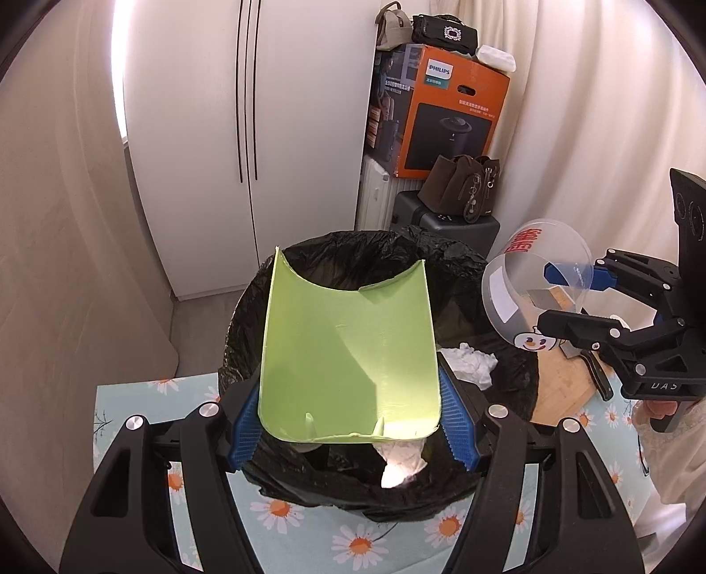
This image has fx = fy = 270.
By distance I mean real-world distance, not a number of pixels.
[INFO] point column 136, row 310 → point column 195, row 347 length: 429mm
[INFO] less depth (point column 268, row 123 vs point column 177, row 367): point column 268, row 123
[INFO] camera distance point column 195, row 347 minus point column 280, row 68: 394mm
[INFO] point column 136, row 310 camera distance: 752mm
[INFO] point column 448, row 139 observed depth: 878mm
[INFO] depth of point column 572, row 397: 317mm
